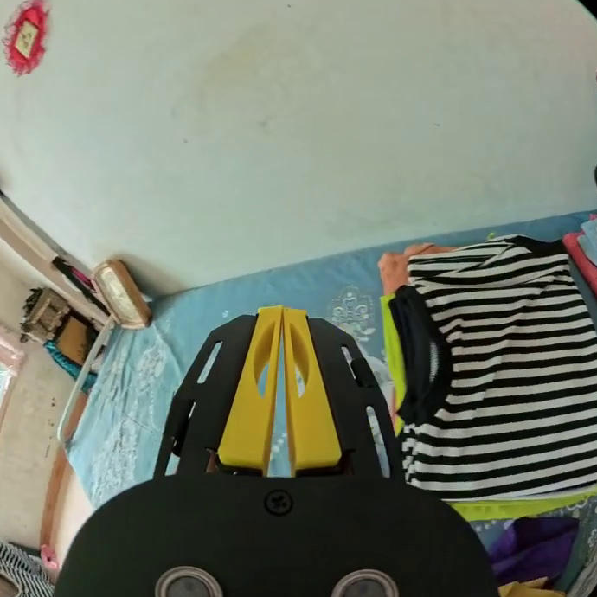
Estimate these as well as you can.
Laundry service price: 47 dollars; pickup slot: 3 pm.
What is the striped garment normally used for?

Wearing as clothing

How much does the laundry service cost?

47 dollars

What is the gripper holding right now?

The gripper isn't holding anything; its yellow fingers are closed and empty.

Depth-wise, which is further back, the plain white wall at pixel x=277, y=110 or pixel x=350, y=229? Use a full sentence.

Between the plain white wall at pixel x=277, y=110 and pixel x=350, y=229, the one lying at greater depth is pixel x=350, y=229.

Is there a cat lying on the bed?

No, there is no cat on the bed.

